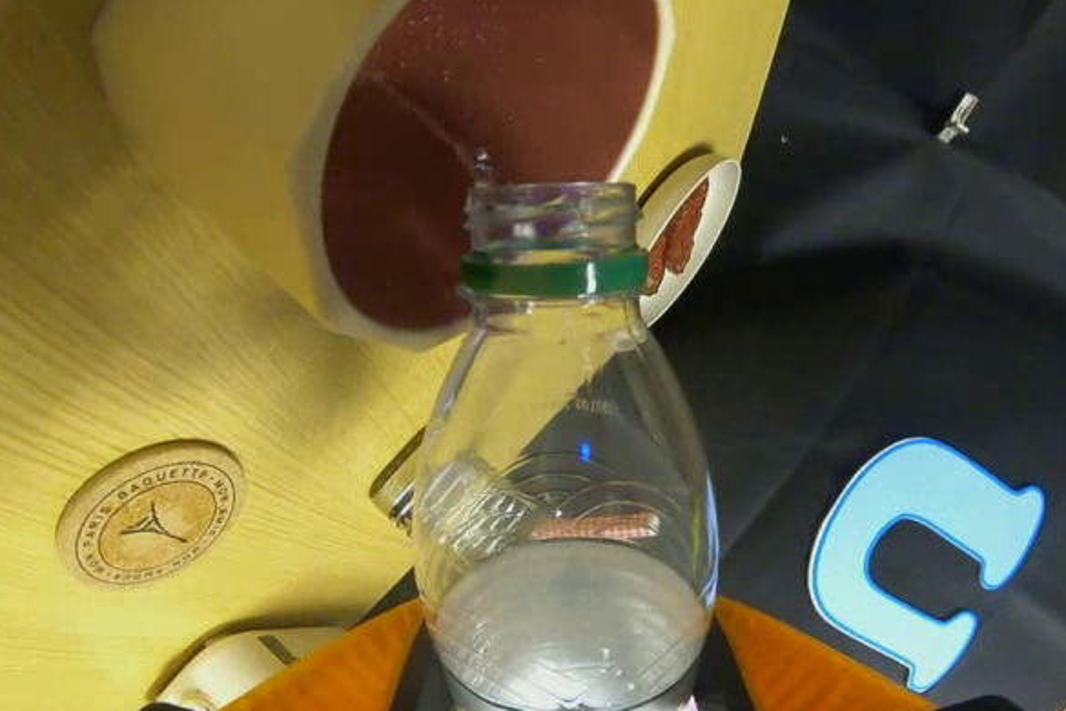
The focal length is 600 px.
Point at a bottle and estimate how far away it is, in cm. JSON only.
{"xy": [565, 505], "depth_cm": 9.0}
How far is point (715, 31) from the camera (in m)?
0.386
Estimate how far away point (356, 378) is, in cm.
30.0
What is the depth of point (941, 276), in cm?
77.7
